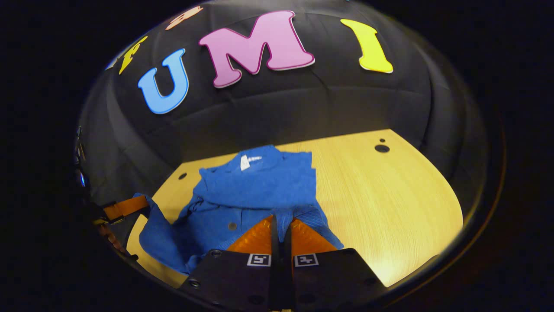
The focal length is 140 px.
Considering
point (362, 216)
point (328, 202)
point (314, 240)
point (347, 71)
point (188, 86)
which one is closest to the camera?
point (314, 240)

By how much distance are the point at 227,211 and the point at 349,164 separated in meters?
0.37

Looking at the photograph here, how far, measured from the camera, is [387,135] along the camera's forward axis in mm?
442

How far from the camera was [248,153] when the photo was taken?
0.56m

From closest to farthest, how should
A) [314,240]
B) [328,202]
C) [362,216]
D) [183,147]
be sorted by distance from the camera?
1. [314,240]
2. [362,216]
3. [328,202]
4. [183,147]

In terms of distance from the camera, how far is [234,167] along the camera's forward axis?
504mm

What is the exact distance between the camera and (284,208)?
0.29 metres

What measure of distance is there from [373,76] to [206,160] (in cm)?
84.3

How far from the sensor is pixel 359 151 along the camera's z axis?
1.354 ft

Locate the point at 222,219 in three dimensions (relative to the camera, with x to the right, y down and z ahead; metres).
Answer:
(-0.136, 0.165, 0.288)

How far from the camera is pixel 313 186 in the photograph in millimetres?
334

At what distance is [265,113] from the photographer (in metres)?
0.48

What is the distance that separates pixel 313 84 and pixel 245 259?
493 mm

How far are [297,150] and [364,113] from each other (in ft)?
1.06

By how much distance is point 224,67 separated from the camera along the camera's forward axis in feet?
1.11

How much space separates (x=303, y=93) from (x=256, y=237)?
1.519 ft

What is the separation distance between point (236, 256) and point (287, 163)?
0.39m

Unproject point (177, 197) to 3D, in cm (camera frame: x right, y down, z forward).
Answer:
(-38.4, 16.6, 40.9)

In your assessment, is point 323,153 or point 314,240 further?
point 323,153

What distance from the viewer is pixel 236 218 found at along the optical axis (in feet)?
0.94

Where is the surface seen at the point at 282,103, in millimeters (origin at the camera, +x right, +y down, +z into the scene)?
(16, -219, 446)

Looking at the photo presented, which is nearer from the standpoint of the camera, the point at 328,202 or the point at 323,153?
the point at 328,202

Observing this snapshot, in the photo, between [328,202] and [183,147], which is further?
[183,147]
